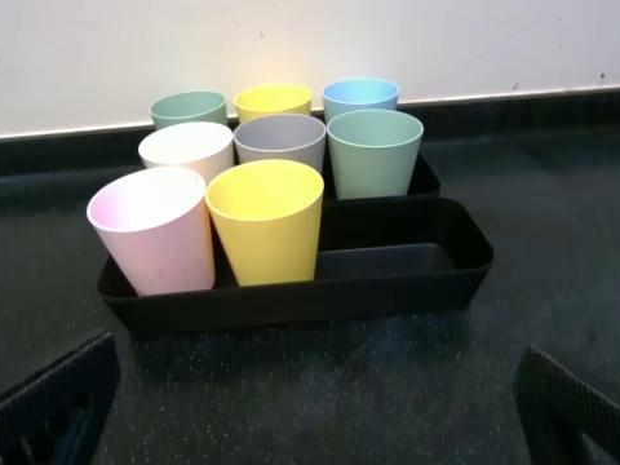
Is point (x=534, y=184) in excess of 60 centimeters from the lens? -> no
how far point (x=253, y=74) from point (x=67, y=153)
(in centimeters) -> Roughly 24.2 centimeters.
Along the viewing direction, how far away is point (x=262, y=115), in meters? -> 0.364 meters.
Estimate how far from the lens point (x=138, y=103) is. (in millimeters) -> Depth: 455 millimeters.
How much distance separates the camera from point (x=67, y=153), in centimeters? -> 48.2 centimeters, roughly.
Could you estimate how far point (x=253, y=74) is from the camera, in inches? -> Close to 17.4 inches.
